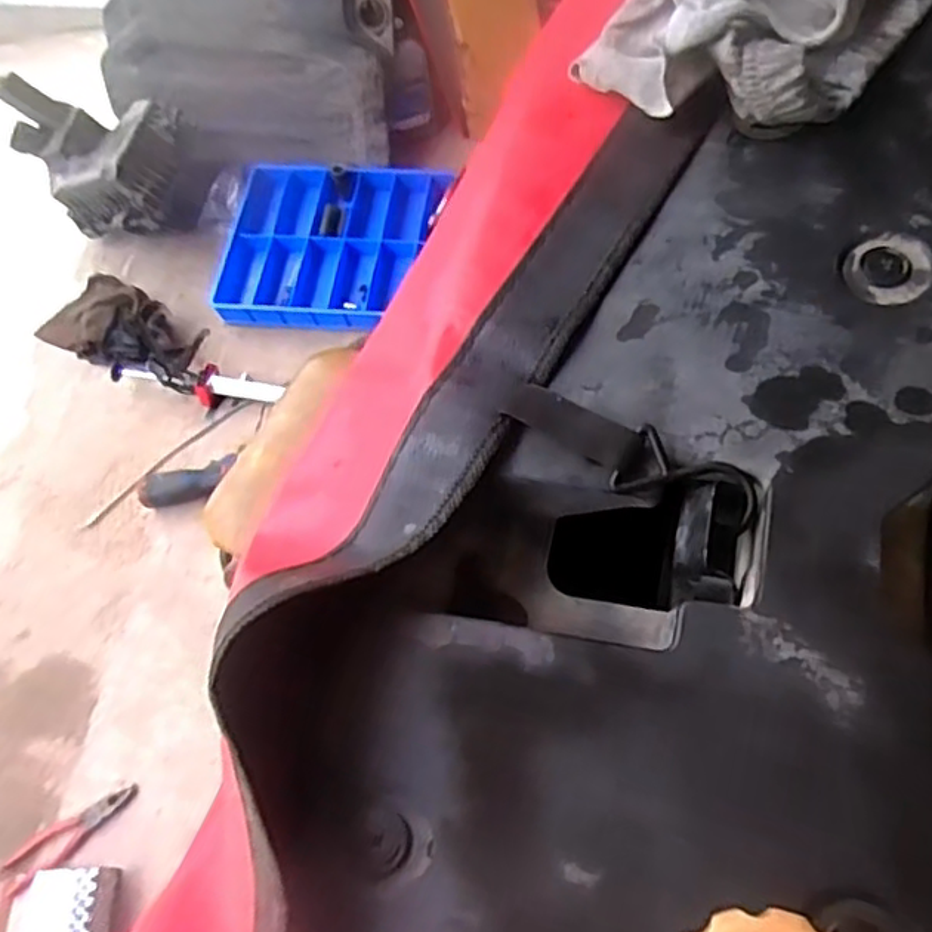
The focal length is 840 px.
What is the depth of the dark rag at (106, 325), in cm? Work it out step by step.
Edge pixels: (63, 305), (173, 354)
Physical span ≈ 22.2 cm
Span in the image = √((173 − 63)² + (354 − 305)²) = 120 px
Distance = focal length × physical span ÷ span in the image = 840 × 22.2 ÷ 120 = 155.4 cm
